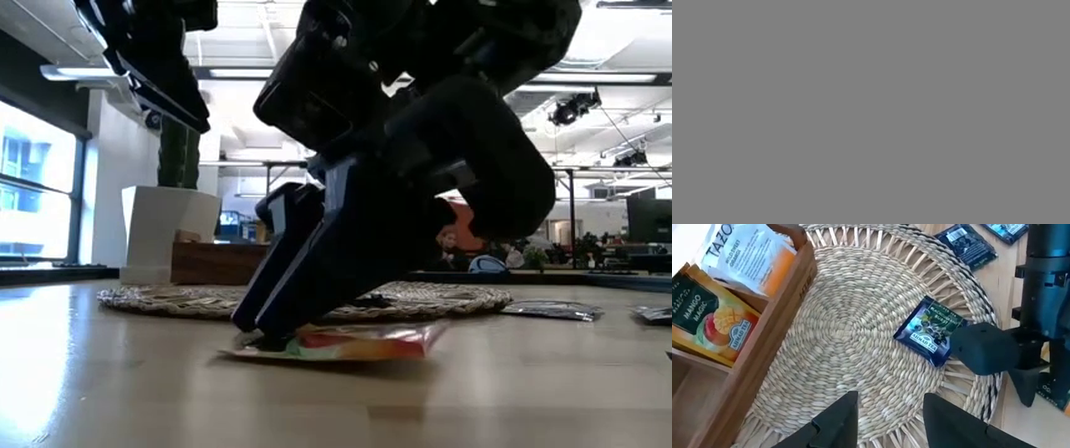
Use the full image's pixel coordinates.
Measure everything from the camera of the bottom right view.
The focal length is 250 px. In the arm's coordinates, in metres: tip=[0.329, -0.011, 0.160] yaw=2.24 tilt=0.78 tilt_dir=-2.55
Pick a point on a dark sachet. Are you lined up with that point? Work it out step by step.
Dark sachet: pixel (934, 330)
Where the gripper would land if lowered straight down: (874, 443)
Offset right in the image ≈ 0.068 m
Offset up in the image ≈ 0.121 m
Image right, in the arm's axes = (cos(yaw), sin(yaw)) = (cos(2.24), sin(2.24)) = (-0.620, 0.784)
Image up, in the arm's axes = (-sin(yaw), cos(yaw)) = (-0.784, -0.620)
Move = offset right · image right + offset up · image up = 0.068 · (-0.620, 0.784) + 0.121 · (-0.784, -0.620) = (-0.137, -0.022) m
Goal = tip + move = (0.329, -0.011) + (-0.137, -0.022) = (0.192, -0.033) m
Distance to move = √((-0.137)² + (-0.022)²) = 0.139 m
Lined up (within 0.02 m)? 0.139 ≥ 0.02, so no
